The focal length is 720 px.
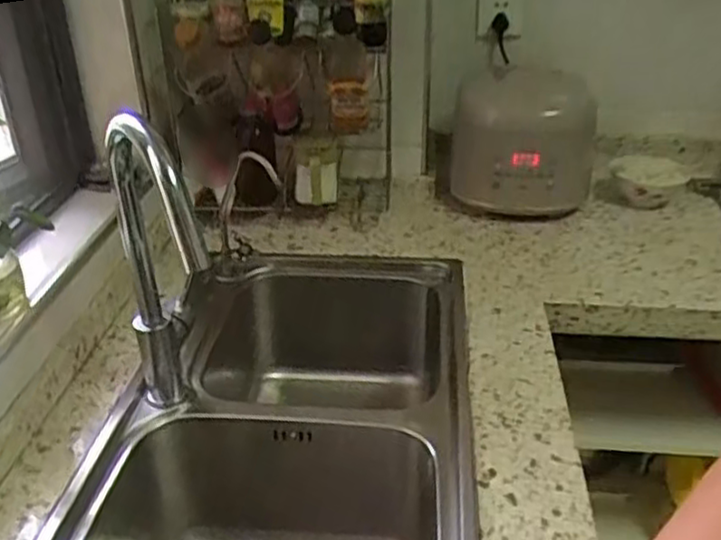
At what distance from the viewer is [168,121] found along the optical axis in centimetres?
111.3

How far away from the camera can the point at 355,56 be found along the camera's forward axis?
39.22 inches

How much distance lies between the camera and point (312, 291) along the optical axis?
43.26 inches

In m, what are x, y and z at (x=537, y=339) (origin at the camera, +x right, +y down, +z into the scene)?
(0.224, 0.088, 0.915)

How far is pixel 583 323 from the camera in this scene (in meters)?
1.012

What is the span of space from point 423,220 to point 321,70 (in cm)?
30.1

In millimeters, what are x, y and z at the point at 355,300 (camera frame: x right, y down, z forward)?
(-8, 46, 1099)

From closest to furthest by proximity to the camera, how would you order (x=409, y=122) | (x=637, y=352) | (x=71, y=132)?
(x=71, y=132)
(x=409, y=122)
(x=637, y=352)

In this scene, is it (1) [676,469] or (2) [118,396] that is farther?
(1) [676,469]

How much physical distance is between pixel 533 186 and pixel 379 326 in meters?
0.335

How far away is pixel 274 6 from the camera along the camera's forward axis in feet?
3.494

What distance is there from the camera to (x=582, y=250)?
44.17 inches

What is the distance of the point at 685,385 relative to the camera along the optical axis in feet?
4.559

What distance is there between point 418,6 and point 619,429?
73.5cm

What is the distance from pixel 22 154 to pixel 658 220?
3.338ft

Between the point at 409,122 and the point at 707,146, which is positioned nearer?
the point at 409,122

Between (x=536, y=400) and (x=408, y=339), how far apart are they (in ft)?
0.976

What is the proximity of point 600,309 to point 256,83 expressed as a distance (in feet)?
1.923

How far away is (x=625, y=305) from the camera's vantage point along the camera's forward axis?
39.10 inches

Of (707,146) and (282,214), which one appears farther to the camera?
(707,146)

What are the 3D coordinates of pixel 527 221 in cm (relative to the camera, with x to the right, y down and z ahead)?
(26.9, -7.8, 116.6)

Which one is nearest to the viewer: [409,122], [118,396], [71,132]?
[118,396]

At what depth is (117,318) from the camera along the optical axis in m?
0.968
